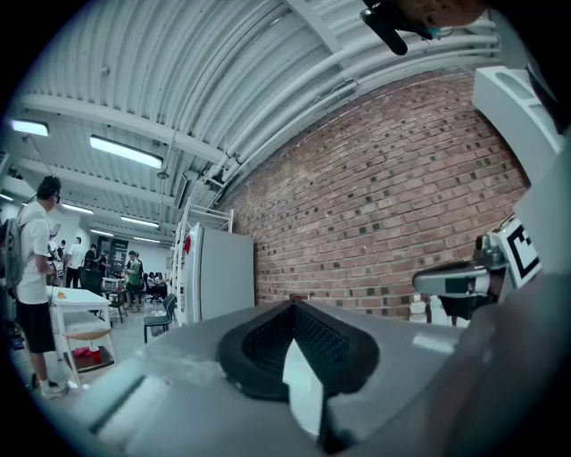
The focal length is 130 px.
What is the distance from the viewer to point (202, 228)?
0.961 metres

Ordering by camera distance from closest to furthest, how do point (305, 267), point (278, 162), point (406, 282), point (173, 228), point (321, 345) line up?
point (321, 345), point (406, 282), point (305, 267), point (278, 162), point (173, 228)

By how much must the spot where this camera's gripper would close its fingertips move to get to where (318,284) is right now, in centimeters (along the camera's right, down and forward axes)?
(19.6, 29.9, 73.0)

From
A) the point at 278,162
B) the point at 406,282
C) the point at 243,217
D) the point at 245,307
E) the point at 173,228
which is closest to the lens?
the point at 406,282

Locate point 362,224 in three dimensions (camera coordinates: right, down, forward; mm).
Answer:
(434, -37, 724)

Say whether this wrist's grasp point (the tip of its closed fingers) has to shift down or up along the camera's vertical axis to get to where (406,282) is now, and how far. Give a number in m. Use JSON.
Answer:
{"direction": "down", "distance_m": 0.203}

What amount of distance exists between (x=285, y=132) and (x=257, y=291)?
168.1cm

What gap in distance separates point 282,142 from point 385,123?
108.0 cm

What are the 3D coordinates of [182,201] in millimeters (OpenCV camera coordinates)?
(-2260, -635, 2424)

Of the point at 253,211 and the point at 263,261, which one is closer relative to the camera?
the point at 263,261

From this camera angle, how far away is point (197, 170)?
6.684 feet

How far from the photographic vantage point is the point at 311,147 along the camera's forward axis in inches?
43.02

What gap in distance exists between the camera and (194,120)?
1.225 m

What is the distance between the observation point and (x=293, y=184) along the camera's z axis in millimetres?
1163

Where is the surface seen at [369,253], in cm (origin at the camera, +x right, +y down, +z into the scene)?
(45.1, 12.8, 67.1)

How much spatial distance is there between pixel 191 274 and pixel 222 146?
1.789 m

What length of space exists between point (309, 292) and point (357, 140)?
114.0 cm

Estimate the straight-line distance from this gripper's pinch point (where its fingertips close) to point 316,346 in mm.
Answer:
46

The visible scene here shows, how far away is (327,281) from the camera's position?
0.805 m

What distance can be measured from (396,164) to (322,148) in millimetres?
605

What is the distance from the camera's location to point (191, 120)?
1195 millimetres

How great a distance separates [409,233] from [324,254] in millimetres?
507

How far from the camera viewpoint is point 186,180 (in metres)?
1.880

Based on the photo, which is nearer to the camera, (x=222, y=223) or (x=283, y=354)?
(x=283, y=354)

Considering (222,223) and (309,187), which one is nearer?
(309,187)

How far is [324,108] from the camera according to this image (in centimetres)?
103.6

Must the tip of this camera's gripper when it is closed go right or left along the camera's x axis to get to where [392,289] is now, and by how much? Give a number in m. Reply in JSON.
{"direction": "right", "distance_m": 0.522}
